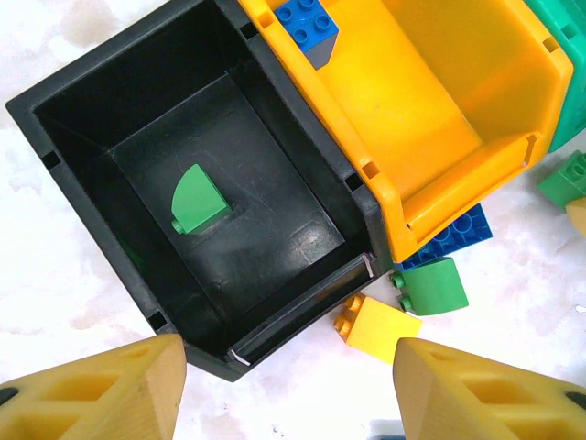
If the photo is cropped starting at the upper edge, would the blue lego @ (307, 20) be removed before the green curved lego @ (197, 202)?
yes

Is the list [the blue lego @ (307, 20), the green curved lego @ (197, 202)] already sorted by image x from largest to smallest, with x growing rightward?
yes

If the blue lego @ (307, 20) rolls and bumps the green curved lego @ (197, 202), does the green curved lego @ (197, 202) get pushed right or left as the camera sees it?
left

